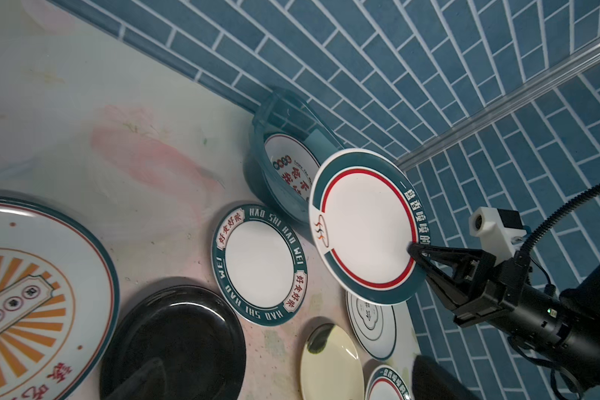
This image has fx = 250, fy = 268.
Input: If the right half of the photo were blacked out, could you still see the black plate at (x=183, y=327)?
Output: yes
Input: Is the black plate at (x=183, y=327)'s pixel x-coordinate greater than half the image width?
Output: no
